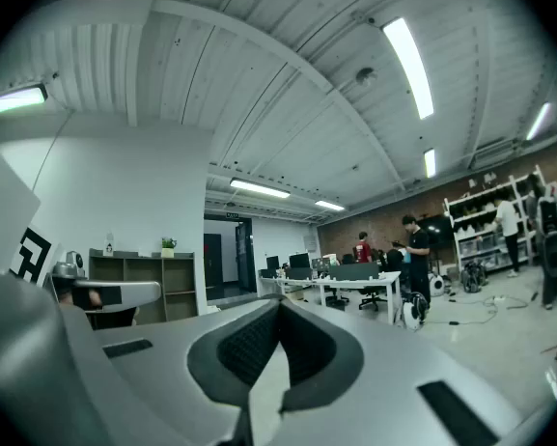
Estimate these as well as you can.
Depth of the surface at (202,299) from the viewer in meters? Round it.

1.1

Guess how far the surface at (192,236) is from the lens. Answer in meters. Round it.

1.2

Relative to the camera, is the surface at (370,273) nearer than the surface at (337,222)? Write 1 for yes and 0 for no.

1

Judging by depth only, is the surface at (175,161) nearer to the viewer than the surface at (335,270)? Write 1 for yes and 0 for no.

1

What's the depth of the surface at (191,251) in this frame in meters? Round it.

1.2

